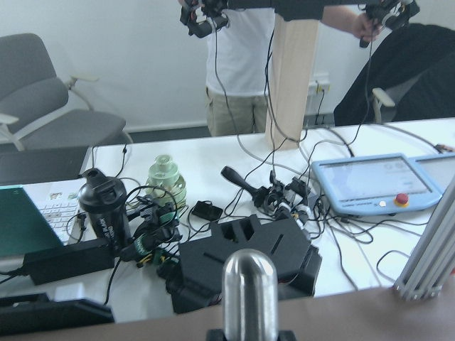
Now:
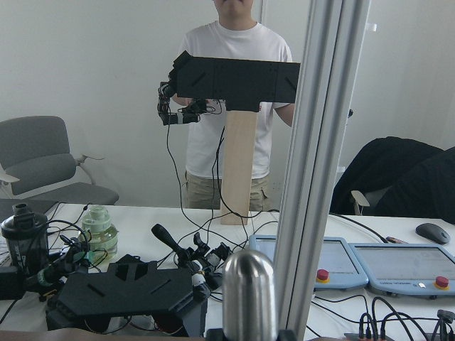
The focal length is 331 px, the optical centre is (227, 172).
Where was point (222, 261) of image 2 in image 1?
[297, 196]
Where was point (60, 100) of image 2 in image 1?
[27, 12]
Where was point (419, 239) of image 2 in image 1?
out of view
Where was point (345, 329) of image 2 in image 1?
hidden
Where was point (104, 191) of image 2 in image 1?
[108, 116]
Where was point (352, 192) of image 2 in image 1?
[374, 90]
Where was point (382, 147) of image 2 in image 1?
[404, 36]
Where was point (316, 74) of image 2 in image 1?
out of view
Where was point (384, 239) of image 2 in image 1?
[436, 147]
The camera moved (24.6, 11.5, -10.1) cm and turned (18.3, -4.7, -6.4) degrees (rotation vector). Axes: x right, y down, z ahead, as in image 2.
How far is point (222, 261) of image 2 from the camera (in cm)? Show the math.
Same point in image 1: (297, 196)
Lens distortion: small
With the camera's turn undone = (297, 196) rotated by (-18.3, 4.7, 6.4) degrees = (324, 321)
Parallax in x = 324 - 222 = 102 px
Pixels from centre = 324 - 227 = 97 px
Depth = (focal length * move right - pixels from centre * move ahead) / parallax = (331 * 24.6 - 97 * (-10.1)) / 102 = (8142.6 - (-979.7)) / 102 = 9122.3 / 102 = 89.4 cm
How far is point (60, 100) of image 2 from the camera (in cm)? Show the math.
Same point in image 1: (27, 12)
Lens distortion: small
With the camera's turn undone = (27, 12) rotated by (-18.3, 4.7, 6.4) degrees = (90, 116)
Parallax in x = 90 - 60 = 30 px
Pixels from centre = 90 - 227 = -137 px
Depth = (focal length * move right - pixels from centre * move ahead) / parallax = (331 * 24.6 - (-137) * (-10.1)) / 30 = (8142.6 - 1383.7) / 30 = 6758.9 / 30 = 225.3 cm
